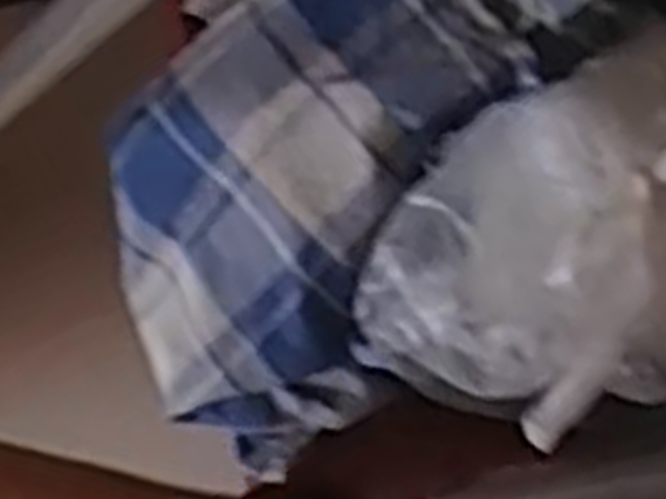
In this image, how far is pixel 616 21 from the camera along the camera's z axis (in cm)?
72.8

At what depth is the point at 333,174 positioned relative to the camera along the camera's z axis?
2.257 feet

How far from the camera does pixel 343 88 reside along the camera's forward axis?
2.248ft

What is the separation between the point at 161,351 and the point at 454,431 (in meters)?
0.157

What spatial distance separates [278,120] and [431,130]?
71mm

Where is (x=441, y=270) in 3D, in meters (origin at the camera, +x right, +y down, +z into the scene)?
(0.046, 0.009, 0.639)

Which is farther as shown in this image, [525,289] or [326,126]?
[326,126]

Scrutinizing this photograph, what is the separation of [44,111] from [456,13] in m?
0.599

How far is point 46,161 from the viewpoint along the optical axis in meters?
1.240

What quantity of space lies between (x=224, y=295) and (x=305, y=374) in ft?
0.179

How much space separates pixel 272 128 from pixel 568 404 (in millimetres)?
192

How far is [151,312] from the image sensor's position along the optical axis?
2.434 feet

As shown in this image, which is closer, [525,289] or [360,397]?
[525,289]

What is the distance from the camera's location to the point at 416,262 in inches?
25.15

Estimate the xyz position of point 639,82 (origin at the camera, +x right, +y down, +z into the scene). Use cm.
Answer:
(13.4, -7.3, 65.7)

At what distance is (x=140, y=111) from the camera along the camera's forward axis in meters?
0.731

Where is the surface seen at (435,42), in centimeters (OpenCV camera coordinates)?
(4.7, -9.4, 68.1)

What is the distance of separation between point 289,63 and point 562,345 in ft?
0.605

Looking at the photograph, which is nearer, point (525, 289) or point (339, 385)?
point (525, 289)

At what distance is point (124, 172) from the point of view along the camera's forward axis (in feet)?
2.420

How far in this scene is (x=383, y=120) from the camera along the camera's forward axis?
2.243ft
